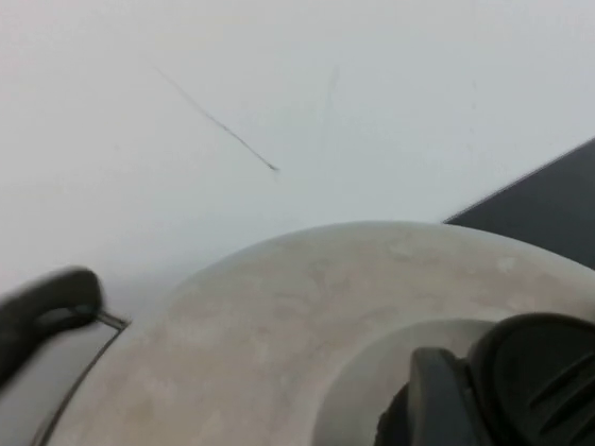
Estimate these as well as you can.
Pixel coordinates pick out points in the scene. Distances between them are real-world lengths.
The distance separating the spot at column 458, row 436 and the spot at column 442, row 388 is roughly 13mm.
The range from the camera to the spot at column 456, row 432 is 82mm.
The spot at column 459, row 386 lies at a distance from the spot at column 457, row 399 of about 5mm.
The estimated depth of the spot at column 457, row 399 from the camera is 90mm.
Looking through the camera, the spot at column 449, row 427 is about 83mm away.
